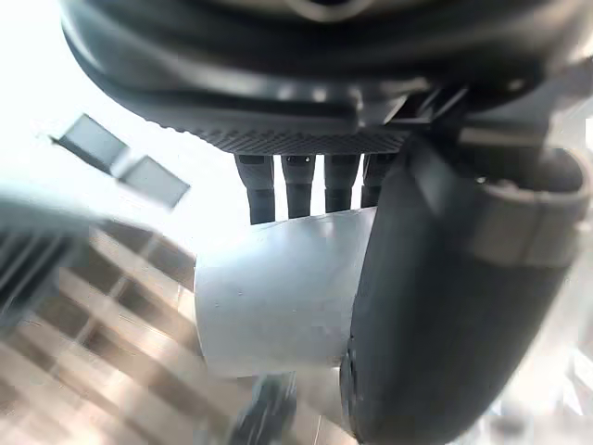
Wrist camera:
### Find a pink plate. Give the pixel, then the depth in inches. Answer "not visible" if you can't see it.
not visible

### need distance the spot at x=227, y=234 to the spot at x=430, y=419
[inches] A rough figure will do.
Roughly 3 in

